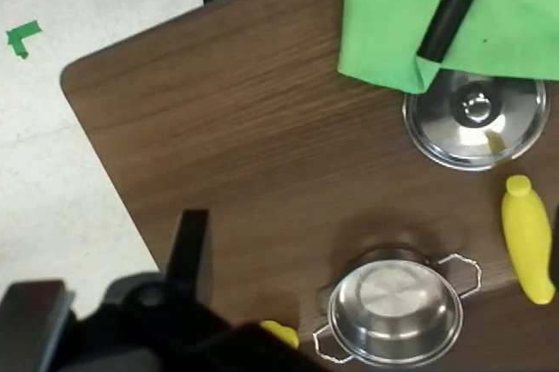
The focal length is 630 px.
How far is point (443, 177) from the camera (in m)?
0.459
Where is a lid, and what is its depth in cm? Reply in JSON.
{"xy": [477, 122], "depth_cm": 43.9}
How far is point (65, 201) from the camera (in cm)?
138.7
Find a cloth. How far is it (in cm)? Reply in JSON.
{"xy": [535, 27], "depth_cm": 40.5}
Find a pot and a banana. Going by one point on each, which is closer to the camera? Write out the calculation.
Pot: pixel (394, 311), depth: about 51.5 cm
Banana: pixel (527, 242), depth: about 44.3 cm
Comparison: 44.3 < 51.5
Closer: banana
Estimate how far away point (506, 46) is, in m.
0.413
